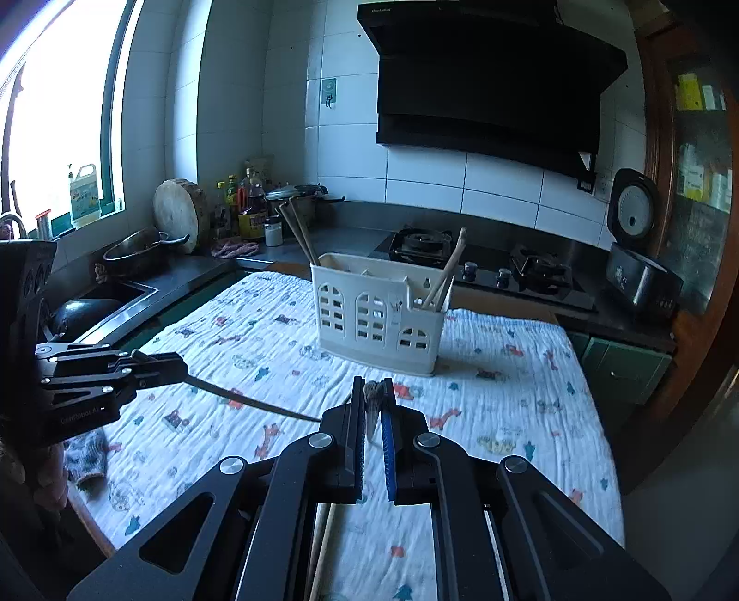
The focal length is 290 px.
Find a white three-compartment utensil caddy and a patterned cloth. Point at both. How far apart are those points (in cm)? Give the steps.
White three-compartment utensil caddy: at (373, 320), depth: about 38.4 cm
Patterned cloth: at (506, 389), depth: about 37.8 cm
Gap in the image plane: about 22.4 cm
Depth gap = 38.4 - 37.8 = 0.6 cm
Distance = sqrt(gap in the image plane^2 + depth gap^2) = sqrt(22.4^2 + 0.6^2) = 22.4 cm
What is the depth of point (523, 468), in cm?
6.2
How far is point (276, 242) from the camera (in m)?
0.973
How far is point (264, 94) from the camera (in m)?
1.035
